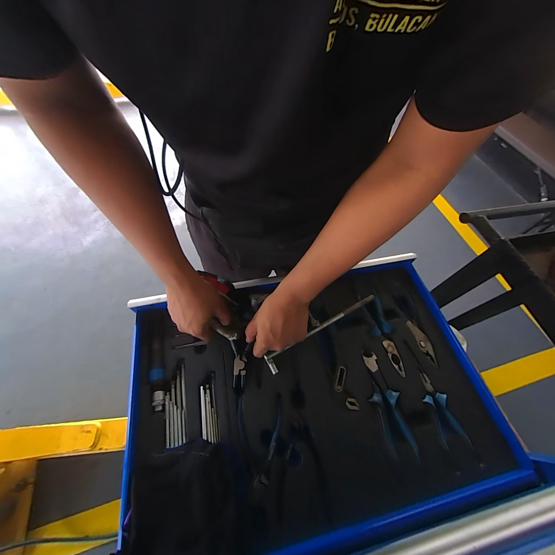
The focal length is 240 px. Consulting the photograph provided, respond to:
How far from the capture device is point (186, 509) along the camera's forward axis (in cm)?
32.1

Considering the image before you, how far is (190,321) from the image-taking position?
0.38 metres

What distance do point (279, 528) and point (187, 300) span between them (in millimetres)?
340

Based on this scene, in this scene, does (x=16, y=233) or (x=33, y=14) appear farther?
(x=16, y=233)

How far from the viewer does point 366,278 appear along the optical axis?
529 millimetres

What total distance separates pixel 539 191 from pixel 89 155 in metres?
2.21

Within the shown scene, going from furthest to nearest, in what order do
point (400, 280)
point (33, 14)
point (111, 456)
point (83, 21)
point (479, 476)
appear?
1. point (111, 456)
2. point (400, 280)
3. point (479, 476)
4. point (33, 14)
5. point (83, 21)

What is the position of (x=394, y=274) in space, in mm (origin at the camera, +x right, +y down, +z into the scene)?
(267, -8, 544)

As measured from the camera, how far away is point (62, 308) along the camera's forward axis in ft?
4.01

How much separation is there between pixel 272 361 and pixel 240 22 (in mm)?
416

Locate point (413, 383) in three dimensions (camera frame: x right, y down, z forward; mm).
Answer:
(245, 190, 428)

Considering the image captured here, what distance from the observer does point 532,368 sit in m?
1.09

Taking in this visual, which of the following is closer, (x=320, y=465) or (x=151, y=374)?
(x=320, y=465)

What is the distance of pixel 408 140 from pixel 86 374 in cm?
145.2

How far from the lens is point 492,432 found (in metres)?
0.39

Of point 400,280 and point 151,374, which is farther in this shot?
point 400,280

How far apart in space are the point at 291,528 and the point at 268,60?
20.24 inches

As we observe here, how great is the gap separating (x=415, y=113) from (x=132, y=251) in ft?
4.96

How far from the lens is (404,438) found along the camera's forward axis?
0.38 metres

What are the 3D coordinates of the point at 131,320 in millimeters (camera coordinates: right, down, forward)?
(-769, 229, 1256)

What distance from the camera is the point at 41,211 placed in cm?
149.7

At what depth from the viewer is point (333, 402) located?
0.41 meters

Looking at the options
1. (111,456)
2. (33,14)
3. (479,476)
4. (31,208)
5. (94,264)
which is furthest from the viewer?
(31,208)
